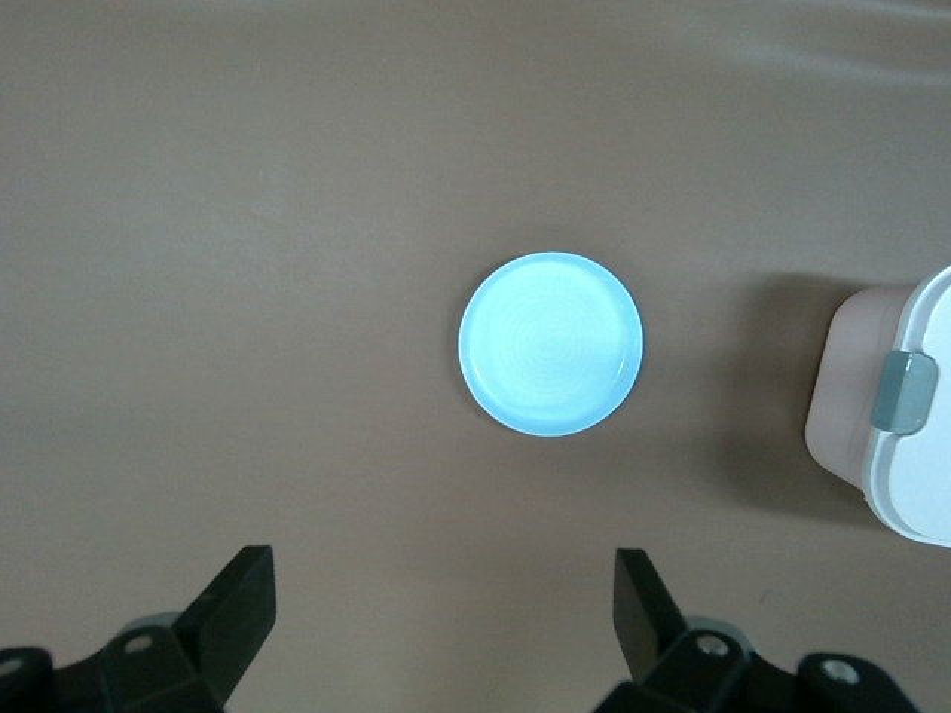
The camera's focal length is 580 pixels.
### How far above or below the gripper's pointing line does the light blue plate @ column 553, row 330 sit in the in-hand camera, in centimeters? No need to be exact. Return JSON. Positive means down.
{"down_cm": -6}

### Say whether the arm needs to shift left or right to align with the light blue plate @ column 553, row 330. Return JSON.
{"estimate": "right"}

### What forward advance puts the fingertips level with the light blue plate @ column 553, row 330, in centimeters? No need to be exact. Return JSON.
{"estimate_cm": 43}

